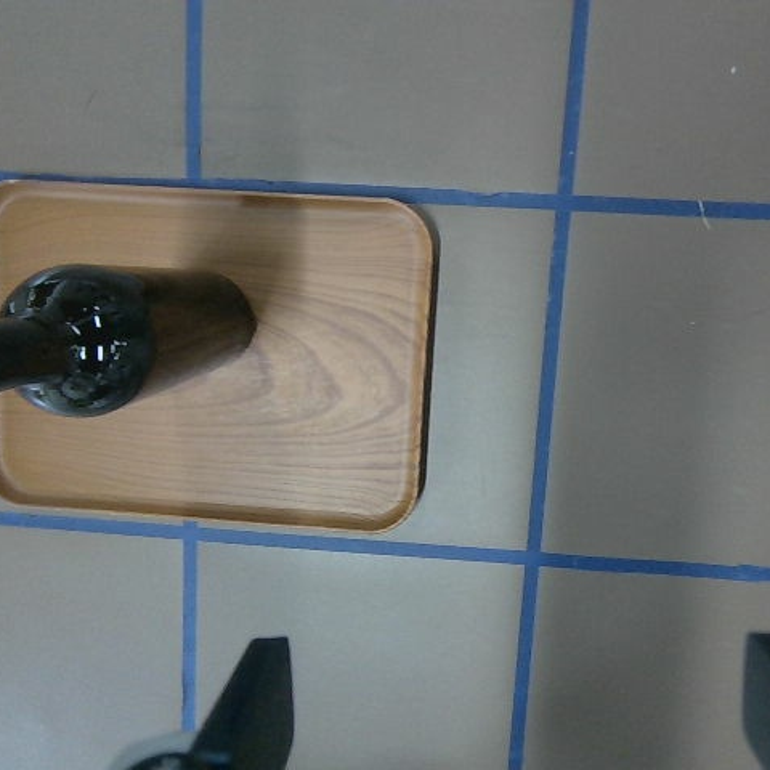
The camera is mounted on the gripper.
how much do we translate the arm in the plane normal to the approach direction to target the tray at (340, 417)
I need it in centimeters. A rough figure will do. left: 9 centimeters / up: 0 centimeters
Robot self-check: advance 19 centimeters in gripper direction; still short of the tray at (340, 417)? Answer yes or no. yes
